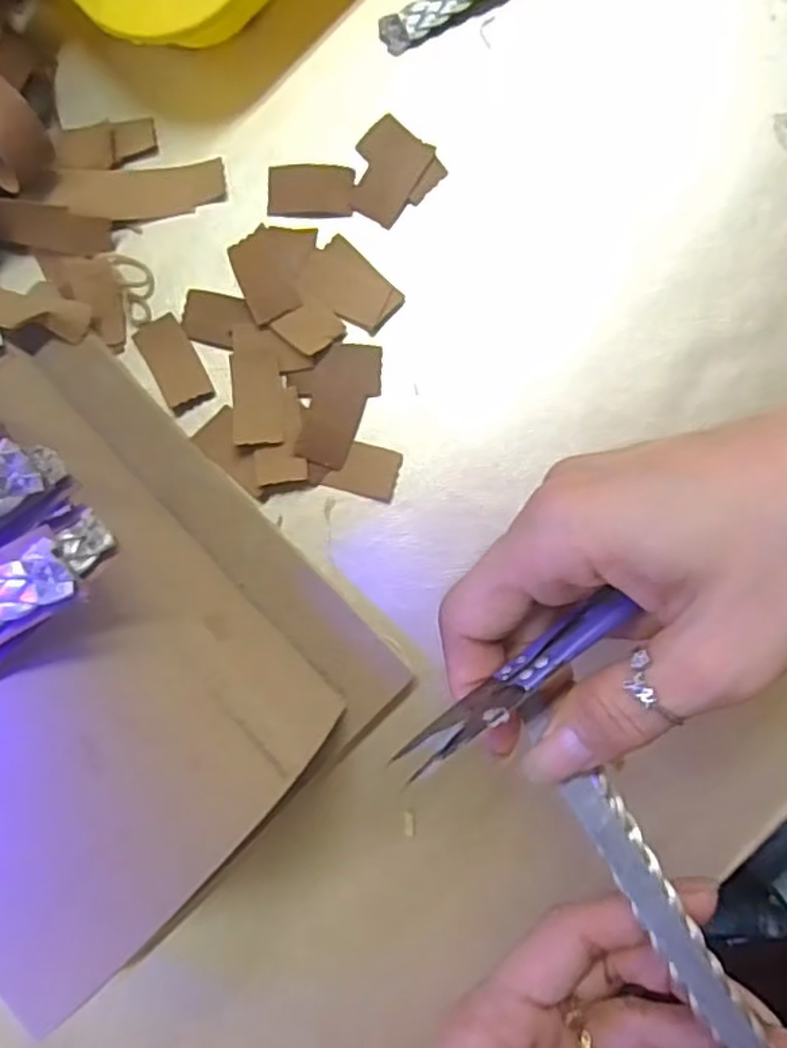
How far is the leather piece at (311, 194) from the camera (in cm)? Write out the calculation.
Opposite edges: (268, 189), (352, 192)
True size: about 3.3 cm
Size in the image = sqrt((352 - 268)^2 + (192 - 189)^2) = 84 px
Focal length: about 760 px
Depth = focal length * true size / size in the image = 760 * 3.3 / 84 = 29.9 cm
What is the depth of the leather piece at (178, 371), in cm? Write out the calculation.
Opposite edges: (151, 321), (196, 405)
True size: about 3.8 cm
Size in the image = sqrt((196 - 151)^2 + (405 - 321)^2) = 95 px
Depth = focal length * true size / size in the image = 760 * 3.8 / 95 = 30.4 cm
